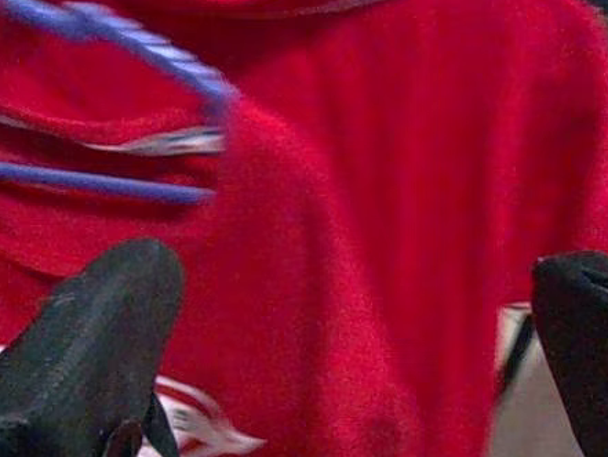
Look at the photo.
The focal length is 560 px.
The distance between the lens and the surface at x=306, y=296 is 21.0 cm.
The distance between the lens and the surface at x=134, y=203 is 21.2 cm.
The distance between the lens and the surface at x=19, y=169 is 21.2 cm.
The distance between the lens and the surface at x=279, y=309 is 21.3 cm.
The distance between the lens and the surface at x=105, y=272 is 8.0 cm.
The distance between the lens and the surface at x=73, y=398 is 6.2 cm.
